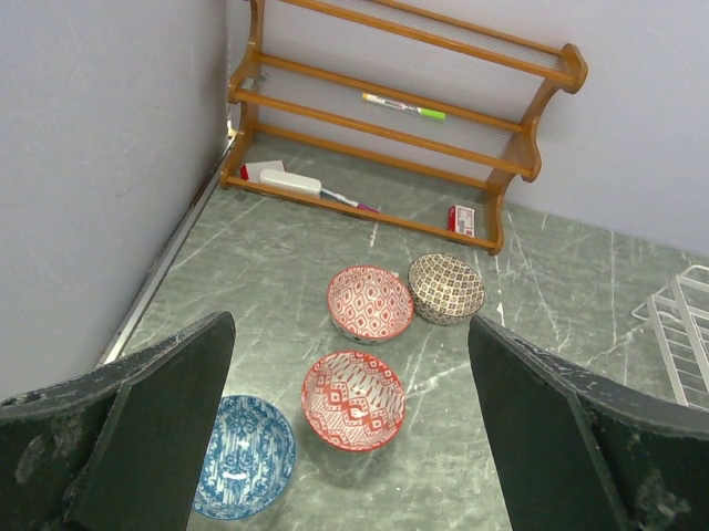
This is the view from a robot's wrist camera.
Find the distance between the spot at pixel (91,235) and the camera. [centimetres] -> Depth: 44.7 cm.
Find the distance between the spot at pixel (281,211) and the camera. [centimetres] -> Depth: 72.6 cm.
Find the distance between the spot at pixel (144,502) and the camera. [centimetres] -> Depth: 9.1 cm.
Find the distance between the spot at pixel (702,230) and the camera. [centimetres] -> Depth: 87.2 cm.
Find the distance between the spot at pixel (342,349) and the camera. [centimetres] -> Depth: 58.6 cm.
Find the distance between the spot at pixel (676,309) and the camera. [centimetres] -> Depth: 76.7 cm.
